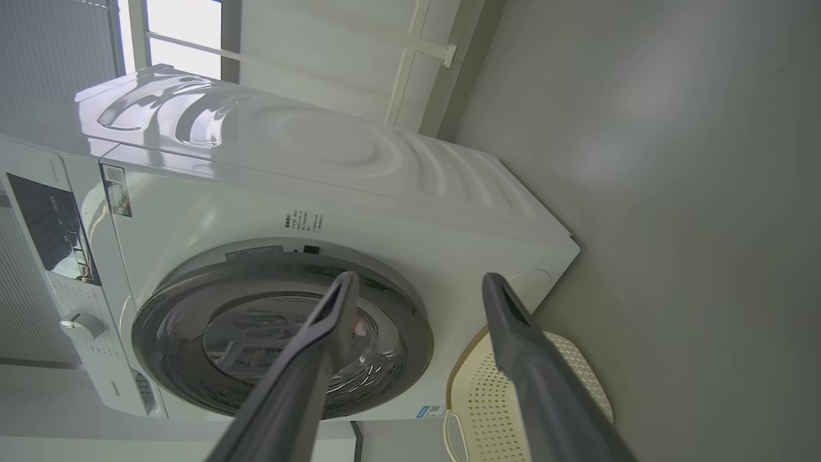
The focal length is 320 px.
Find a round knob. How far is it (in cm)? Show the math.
Pixel: (81, 326)
Opposite edges: (69, 314), (94, 338)
Size in pixels = sqrt((94 - 69)**2 + (338 - 314)**2) = 35 px
Real size ~ 4.7 cm
Distance = focal length * real size / size in pixels = 320 * 4.7 / 35 = 43.0 cm
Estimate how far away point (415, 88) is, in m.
1.20
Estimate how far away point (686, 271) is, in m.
0.42
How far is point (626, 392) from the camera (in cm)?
47.0
